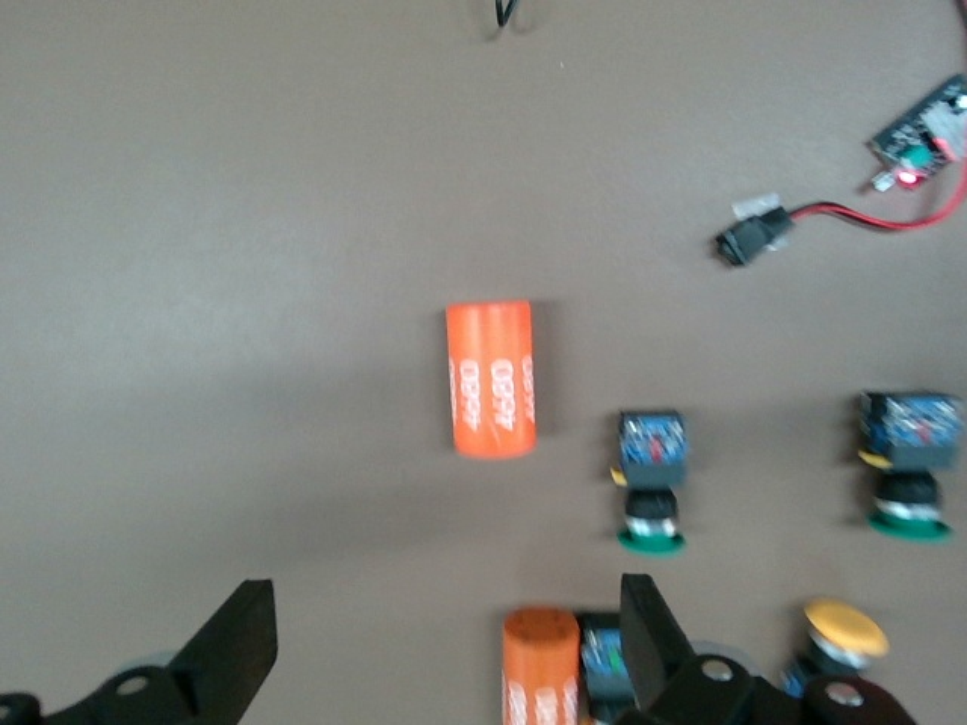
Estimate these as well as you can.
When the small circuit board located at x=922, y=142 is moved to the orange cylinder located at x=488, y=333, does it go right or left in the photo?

left

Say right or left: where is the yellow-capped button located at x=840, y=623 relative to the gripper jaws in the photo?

right

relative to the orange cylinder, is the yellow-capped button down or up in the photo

down

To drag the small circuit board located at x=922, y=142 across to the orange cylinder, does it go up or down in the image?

down

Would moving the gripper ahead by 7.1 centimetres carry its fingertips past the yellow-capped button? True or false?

false

